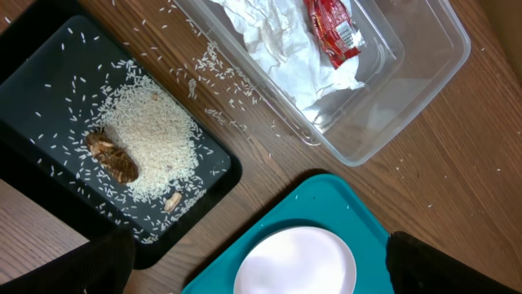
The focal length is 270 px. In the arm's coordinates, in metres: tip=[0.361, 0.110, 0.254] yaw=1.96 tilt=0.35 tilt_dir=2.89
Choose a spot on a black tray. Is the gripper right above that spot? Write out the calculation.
Black tray: pixel (41, 64)
Spot straight below the gripper: (219, 140)
Error right in the image ≈ -0.189 m
Error up in the image ≈ 0.085 m
Image right, in the arm's axes = (cos(yaw), sin(yaw)) = (cos(1.96), sin(1.96)) = (-0.379, 0.925)
Image up, in the arm's axes = (-sin(yaw), cos(yaw)) = (-0.925, -0.379)
Move = error right × image right + error up × image up = -0.189 × (-0.379, 0.925) + 0.085 × (-0.925, -0.379) = (-0.007, -0.207) m
New position = tip + move = (0.361, 0.110) + (-0.007, -0.207) = (0.354, -0.097) m
Length of the move = √((-0.007)² + (-0.207)²) = 0.207 m
Lined up (within 0.02 m)? 0.207 ≥ 0.02, so no
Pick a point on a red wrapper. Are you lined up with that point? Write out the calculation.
Red wrapper: pixel (336, 32)
Spot straight below the gripper: (219, 140)
Error right in the image ≈ 0.137 m
Error up in the image ≈ 0.131 m
Image right, in the arm's axes = (cos(yaw), sin(yaw)) = (cos(1.96), sin(1.96)) = (-0.379, 0.925)
Image up, in the arm's axes = (-sin(yaw), cos(yaw)) = (-0.925, -0.379)
Move = error right × image right + error up × image up = 0.137 × (-0.379, 0.925) + 0.131 × (-0.925, -0.379) = (-0.173, 0.077) m
New position = tip + move = (0.361, 0.110) + (-0.173, 0.077) = (0.188, 0.187) m
Length of the move = √((-0.173)² + 0.077²) = 0.189 m
Lined up (within 0.02 m)? 0.189 ≥ 0.02, so no
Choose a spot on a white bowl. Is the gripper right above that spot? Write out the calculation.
White bowl: pixel (299, 262)
Spot straight below the gripper: (219, 140)
Error right in the image ≈ 0.115 m
Error up in the image ≈ -0.186 m
Image right, in the arm's axes = (cos(yaw), sin(yaw)) = (cos(1.96), sin(1.96)) = (-0.379, 0.925)
Image up, in the arm's axes = (-sin(yaw), cos(yaw)) = (-0.925, -0.379)
Move = error right × image right + error up × image up = 0.115 × (-0.379, 0.925) + (-0.186) × (-0.925, -0.379) = (0.128, 0.177) m
New position = tip + move = (0.361, 0.110) + (0.128, 0.177) = (0.489, 0.287) m
Length of the move = √(0.128² + 0.177²) = 0.218 m
Lined up (within 0.02 m)? 0.218 ≥ 0.02, so no
